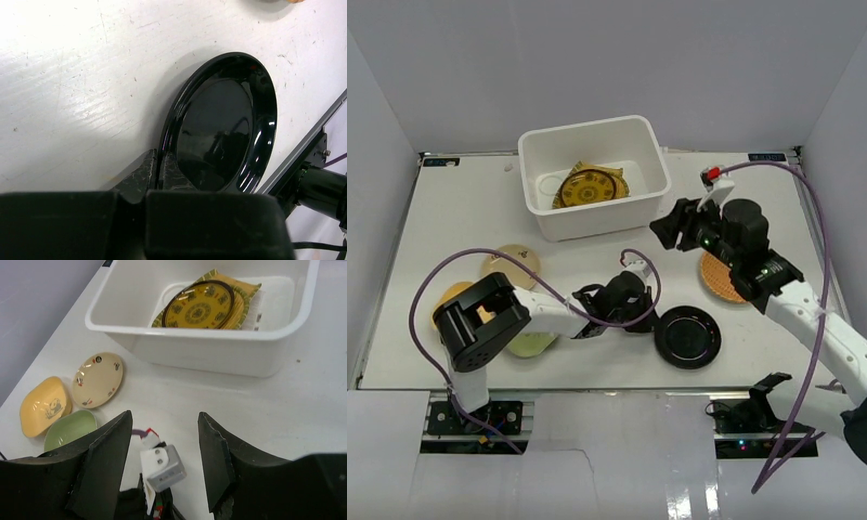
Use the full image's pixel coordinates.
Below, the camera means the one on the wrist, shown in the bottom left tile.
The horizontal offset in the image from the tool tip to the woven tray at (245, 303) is 13 cm to the right.
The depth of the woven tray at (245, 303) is 37 cm.
